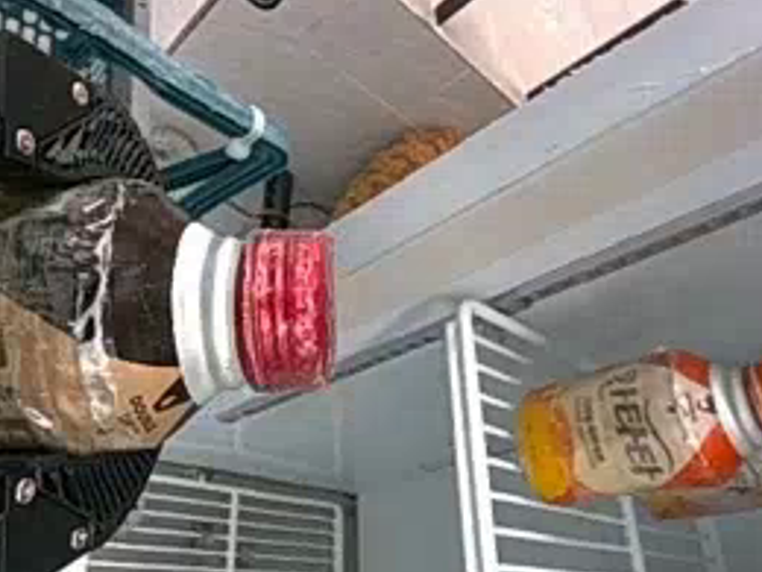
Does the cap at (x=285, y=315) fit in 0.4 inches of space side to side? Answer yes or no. no
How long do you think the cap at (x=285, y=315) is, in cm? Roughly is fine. 4 centimeters
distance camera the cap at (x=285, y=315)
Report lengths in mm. 146 millimeters
